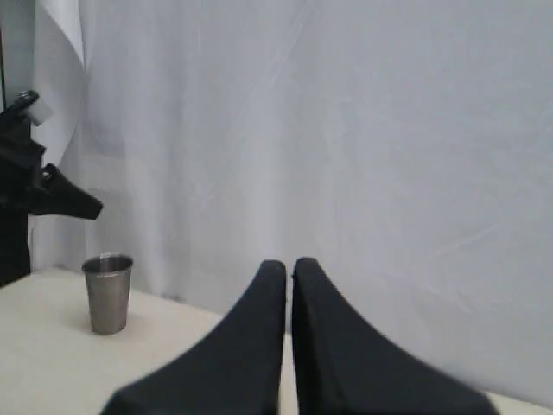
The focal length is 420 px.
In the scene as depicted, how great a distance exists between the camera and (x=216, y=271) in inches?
35.37

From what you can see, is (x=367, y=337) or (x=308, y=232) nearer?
(x=367, y=337)

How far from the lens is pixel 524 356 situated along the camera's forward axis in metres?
0.700

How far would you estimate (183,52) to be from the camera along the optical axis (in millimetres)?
819

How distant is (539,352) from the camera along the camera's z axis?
2.262ft

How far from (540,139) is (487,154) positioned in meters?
0.072

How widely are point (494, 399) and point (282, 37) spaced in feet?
2.322

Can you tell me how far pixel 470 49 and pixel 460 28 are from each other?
1.36 inches

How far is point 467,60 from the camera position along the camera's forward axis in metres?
0.647

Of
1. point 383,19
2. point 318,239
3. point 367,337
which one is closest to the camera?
point 367,337

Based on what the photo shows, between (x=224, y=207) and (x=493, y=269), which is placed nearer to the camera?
(x=493, y=269)

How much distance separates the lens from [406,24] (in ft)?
2.190

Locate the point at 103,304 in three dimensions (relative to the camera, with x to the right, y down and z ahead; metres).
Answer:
(-0.320, 0.213, 0.796)

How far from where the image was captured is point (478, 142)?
66.6 centimetres

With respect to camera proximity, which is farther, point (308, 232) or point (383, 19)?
point (308, 232)

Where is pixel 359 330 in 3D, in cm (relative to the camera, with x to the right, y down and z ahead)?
(1.6, 2.6, 7.9)

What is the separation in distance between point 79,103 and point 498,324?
36.04 inches

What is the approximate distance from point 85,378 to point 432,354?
0.577 metres

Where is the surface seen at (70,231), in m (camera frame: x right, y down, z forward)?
(-0.491, 0.098, 1.027)

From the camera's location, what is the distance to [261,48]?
76.1 centimetres

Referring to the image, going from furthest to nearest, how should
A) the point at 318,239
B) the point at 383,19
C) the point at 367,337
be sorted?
1. the point at 318,239
2. the point at 383,19
3. the point at 367,337

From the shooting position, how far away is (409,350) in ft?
2.541

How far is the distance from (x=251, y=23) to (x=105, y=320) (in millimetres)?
605
